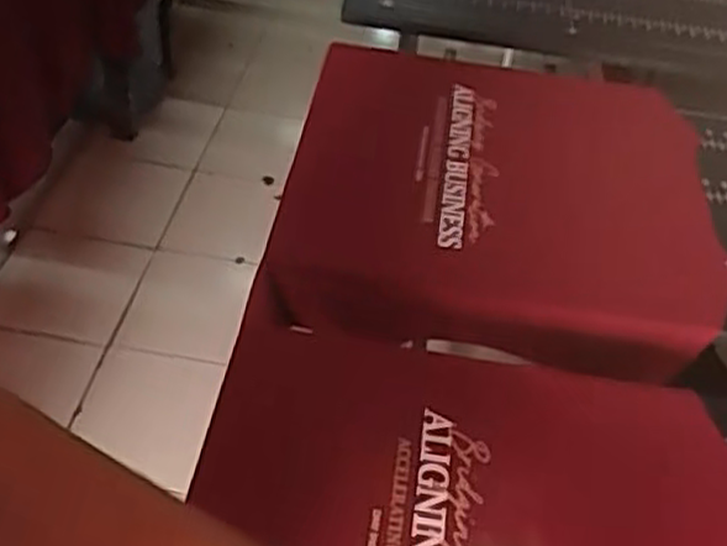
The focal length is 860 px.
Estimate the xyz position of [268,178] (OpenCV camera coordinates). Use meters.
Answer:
(-0.286, -0.285, 2.596)

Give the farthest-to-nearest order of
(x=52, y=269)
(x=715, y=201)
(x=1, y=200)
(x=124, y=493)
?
(x=52, y=269)
(x=1, y=200)
(x=715, y=201)
(x=124, y=493)

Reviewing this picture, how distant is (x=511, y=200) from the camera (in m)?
0.938

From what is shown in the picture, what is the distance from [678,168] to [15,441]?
0.732m

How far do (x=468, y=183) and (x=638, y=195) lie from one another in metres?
0.179

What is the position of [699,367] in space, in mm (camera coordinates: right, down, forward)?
(310, 87, 795)

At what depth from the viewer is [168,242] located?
7.409 feet

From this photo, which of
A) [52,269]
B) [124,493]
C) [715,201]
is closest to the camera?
[124,493]

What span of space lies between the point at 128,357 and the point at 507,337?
126.2cm

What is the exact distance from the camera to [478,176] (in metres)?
0.938

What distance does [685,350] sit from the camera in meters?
0.791

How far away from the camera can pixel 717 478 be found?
663 millimetres

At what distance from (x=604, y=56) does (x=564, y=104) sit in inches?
6.59

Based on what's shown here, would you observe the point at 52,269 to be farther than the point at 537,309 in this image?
Yes

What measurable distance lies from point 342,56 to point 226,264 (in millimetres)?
1250

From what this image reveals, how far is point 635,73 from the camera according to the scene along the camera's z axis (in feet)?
3.946

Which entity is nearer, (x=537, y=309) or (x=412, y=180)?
(x=537, y=309)

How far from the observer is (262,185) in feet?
8.451

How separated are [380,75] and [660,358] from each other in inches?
18.91

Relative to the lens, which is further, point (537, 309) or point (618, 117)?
point (618, 117)

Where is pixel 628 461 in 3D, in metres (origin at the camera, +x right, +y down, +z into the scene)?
(0.213, 0.151, 0.695)

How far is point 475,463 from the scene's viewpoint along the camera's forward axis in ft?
2.144

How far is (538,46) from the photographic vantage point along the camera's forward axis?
1183mm
